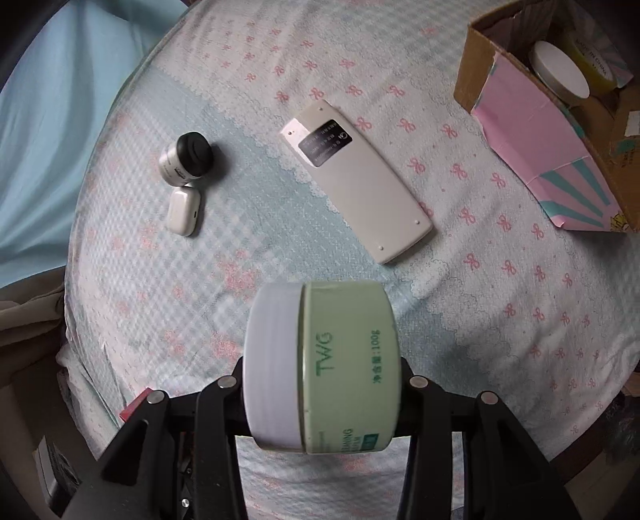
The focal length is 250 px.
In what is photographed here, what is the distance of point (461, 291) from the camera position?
187 mm

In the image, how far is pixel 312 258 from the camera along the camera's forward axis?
0.735ft

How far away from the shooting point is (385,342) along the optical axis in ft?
0.209

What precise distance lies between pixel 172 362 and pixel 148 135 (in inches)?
14.03

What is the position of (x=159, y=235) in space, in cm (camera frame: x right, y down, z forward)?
(-21.8, -5.1, 27.8)

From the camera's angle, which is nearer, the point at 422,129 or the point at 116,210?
the point at 422,129

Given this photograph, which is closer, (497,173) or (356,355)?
(356,355)

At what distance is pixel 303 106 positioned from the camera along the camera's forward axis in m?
0.202

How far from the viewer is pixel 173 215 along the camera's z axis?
24.7 cm

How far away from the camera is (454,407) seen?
0.065 metres

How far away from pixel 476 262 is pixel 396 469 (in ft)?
0.845

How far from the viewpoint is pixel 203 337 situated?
0.277 metres

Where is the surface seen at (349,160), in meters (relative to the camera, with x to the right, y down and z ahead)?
(0.023, -0.093, 0.185)

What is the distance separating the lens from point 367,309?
0.231 ft

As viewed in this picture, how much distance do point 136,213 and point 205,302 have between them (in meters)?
0.193

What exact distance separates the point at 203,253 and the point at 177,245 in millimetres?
46

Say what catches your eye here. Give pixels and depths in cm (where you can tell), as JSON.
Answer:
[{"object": "white lid", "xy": [274, 368], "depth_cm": 6.1}, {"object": "black cap", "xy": [186, 158], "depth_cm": 20.3}, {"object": "white remote", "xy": [360, 180], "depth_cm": 18.6}, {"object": "white-lidded jar", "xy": [560, 74]}, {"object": "blue sheet", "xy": [48, 120]}, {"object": "white earbud case", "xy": [184, 210], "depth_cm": 24.2}]
